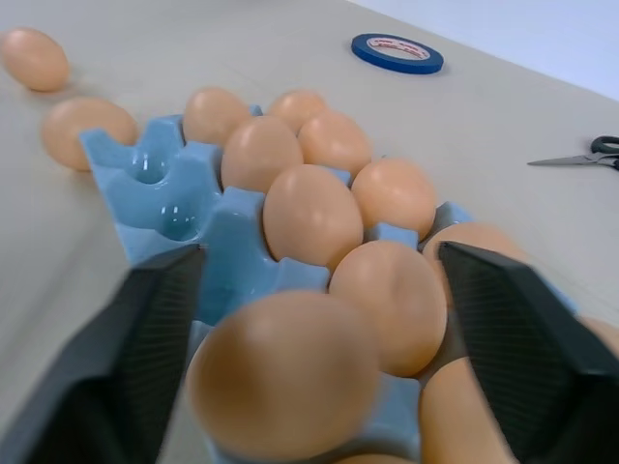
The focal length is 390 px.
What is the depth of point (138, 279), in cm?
7.4
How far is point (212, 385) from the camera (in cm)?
9.5
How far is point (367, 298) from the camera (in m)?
0.120
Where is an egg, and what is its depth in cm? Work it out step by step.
Position in the image: (312, 224)
Endpoints: (264, 206), (362, 225)
Apparent size = √((362 - 264)² + (225 - 206)²) = 100 px
Physical size ≈ 4.0 cm
Distance = focal length · physical size / apparent size = 390 · 4.0 / 100 = 15.6 cm
